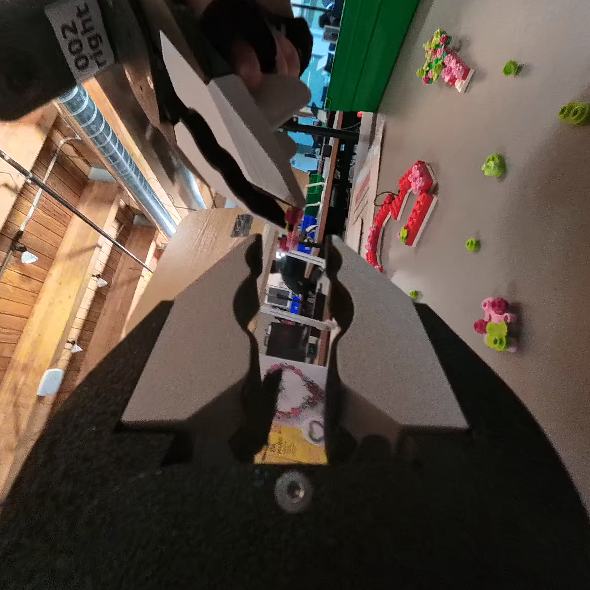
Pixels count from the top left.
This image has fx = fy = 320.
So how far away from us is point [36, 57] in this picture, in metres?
0.150 metres.
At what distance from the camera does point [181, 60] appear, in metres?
0.135 metres.
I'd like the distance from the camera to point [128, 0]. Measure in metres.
0.136 metres.
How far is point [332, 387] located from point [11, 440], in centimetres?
415.9 centimetres.
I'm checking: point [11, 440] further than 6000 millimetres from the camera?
No.
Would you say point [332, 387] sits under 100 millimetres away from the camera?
Yes.
